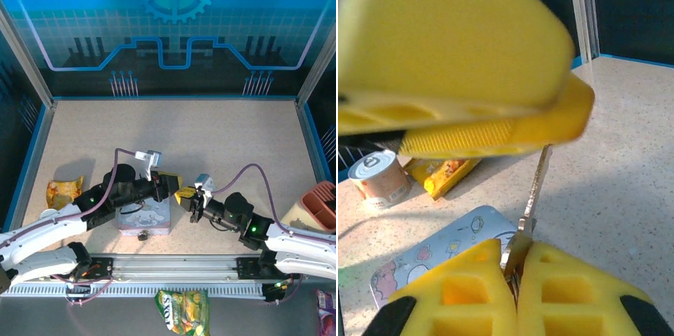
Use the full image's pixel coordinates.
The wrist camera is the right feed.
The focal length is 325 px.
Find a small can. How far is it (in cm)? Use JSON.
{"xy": [379, 178], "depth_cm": 47.5}
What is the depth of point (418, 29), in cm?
4.5
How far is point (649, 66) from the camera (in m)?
0.713
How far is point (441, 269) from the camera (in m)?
0.075
